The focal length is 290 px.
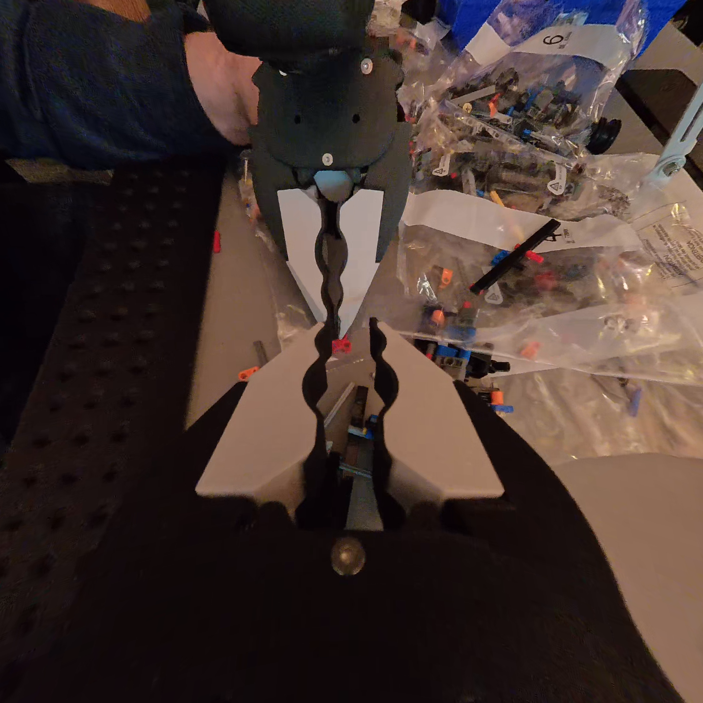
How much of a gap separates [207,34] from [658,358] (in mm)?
400

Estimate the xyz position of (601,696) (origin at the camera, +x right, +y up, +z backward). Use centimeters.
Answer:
(3.1, -4.3, -3.7)

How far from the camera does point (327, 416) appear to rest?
0.672 feet

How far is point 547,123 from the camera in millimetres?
324

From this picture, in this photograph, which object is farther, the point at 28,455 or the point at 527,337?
the point at 527,337

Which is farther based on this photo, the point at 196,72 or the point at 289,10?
the point at 196,72

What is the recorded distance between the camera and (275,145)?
16.0 cm

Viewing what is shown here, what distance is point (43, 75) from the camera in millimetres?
213

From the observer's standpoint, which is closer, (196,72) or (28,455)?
(28,455)

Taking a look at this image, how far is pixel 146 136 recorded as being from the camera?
246mm

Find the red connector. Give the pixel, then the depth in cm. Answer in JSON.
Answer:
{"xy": [341, 345], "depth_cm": 22.5}

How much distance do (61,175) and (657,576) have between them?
73.3 cm

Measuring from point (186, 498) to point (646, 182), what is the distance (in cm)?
44.7

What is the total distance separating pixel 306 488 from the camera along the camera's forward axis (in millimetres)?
73

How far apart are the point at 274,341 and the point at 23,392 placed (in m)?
0.289

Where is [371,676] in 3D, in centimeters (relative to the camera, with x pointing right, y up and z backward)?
(0.3, -4.2, -3.8)

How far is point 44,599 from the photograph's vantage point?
0.474 feet

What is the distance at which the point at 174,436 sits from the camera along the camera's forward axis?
19.0 cm
